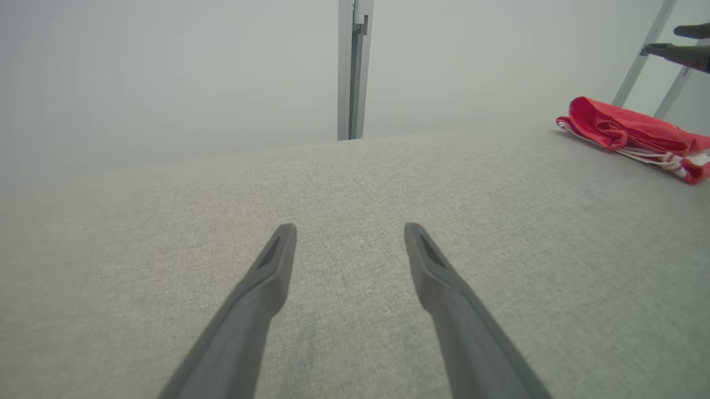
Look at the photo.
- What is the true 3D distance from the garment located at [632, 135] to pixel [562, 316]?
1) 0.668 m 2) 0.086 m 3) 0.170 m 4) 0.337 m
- 4
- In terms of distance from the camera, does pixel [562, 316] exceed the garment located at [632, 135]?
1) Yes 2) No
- 2
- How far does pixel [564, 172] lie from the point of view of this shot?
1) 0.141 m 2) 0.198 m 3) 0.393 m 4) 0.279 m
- 4
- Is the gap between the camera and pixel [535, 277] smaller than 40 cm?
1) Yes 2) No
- 1
